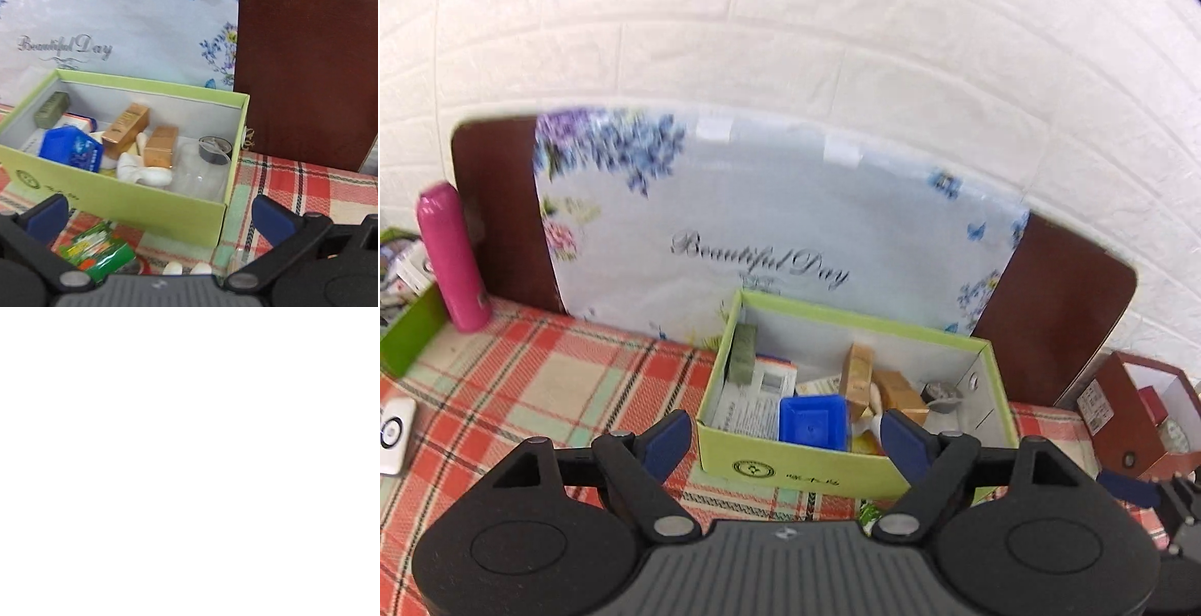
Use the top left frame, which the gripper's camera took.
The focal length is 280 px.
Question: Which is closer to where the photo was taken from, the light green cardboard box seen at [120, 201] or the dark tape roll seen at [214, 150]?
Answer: The light green cardboard box.

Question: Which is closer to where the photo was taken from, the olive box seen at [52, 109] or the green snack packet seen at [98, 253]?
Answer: The green snack packet.

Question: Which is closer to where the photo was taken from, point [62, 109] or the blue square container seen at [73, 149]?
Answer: The blue square container seen at [73, 149].

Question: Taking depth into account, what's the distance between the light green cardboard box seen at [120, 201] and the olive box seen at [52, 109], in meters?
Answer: 0.181 m.

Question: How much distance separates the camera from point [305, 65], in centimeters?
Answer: 29.2 cm.

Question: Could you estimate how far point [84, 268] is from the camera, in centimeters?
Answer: 22.9 cm.

